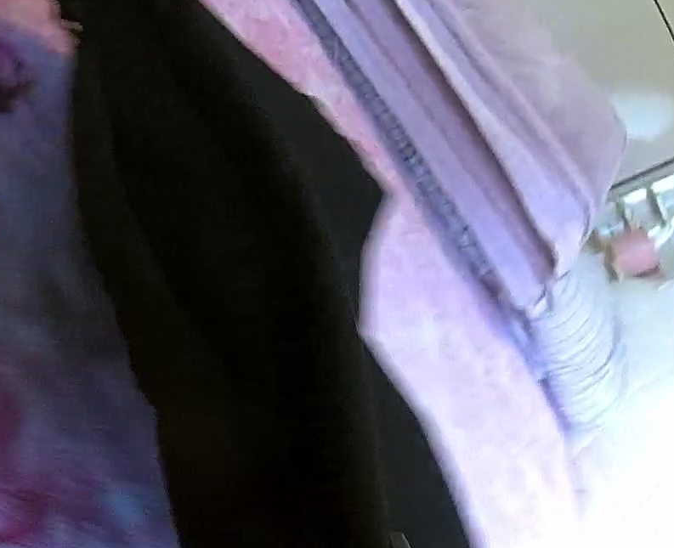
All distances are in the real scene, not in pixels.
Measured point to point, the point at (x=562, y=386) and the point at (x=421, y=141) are 442 mm apart.
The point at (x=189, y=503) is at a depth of 114 mm.
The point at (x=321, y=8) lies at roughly 805 mm from the camera.
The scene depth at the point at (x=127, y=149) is 121 mm.
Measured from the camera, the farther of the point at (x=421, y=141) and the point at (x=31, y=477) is the point at (x=421, y=141).
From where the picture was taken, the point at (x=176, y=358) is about 118 mm away.
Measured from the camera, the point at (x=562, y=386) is 956 mm away.
